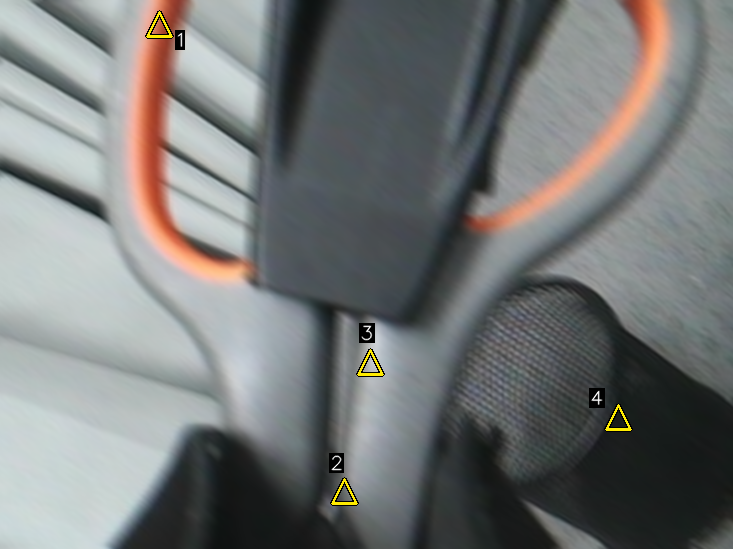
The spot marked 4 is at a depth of 35.1 centimeters.
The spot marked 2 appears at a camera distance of 11.1 centimeters.
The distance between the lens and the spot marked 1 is 10.8 centimeters.
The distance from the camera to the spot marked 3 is 10.9 centimeters.
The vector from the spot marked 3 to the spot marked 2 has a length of 1.5 centimeters.
